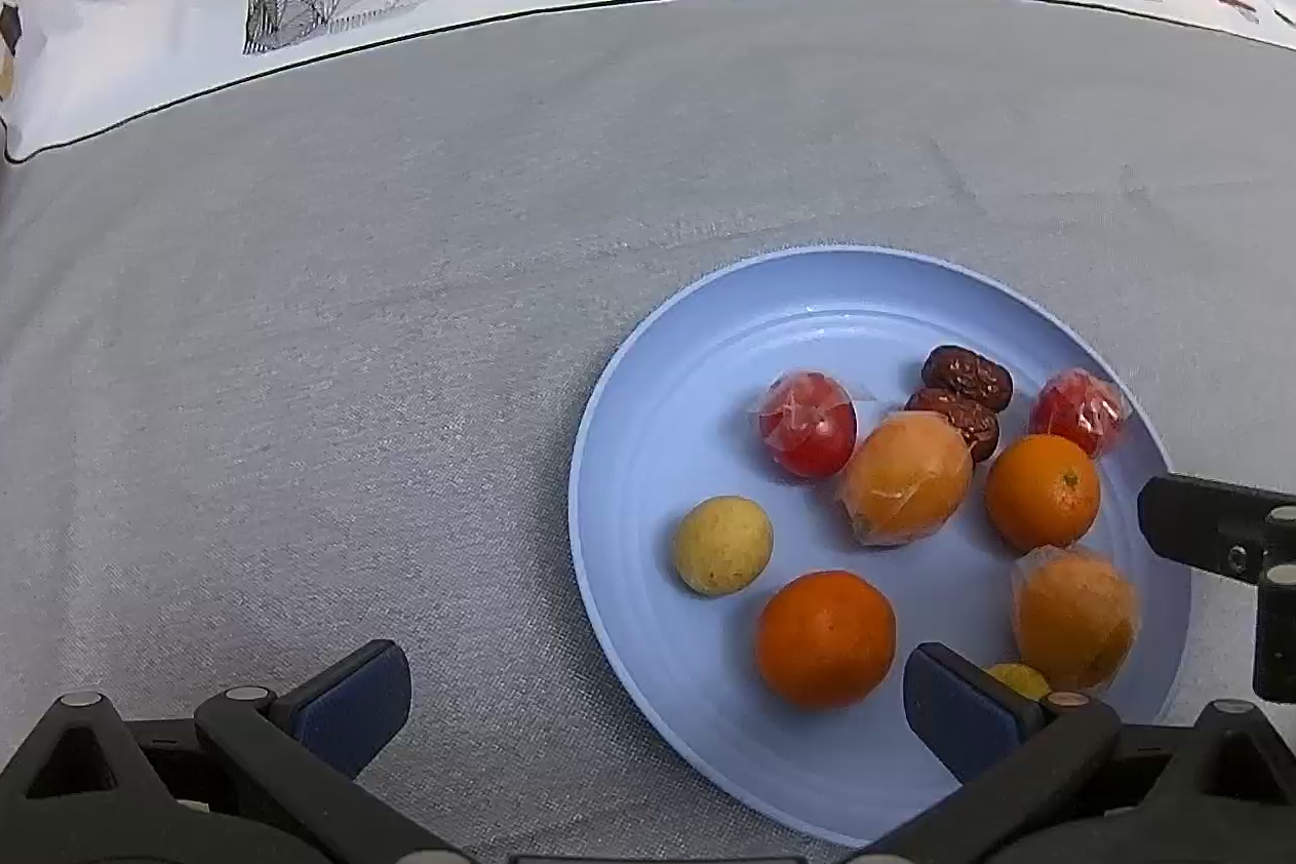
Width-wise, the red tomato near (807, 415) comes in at 0.030 m.
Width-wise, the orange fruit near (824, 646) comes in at 0.036 m.
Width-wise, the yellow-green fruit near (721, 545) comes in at 0.029 m.
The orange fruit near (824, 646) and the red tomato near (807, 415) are 0.072 m apart.
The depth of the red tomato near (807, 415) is 0.222 m.
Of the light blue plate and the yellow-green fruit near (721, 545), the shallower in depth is the yellow-green fruit.
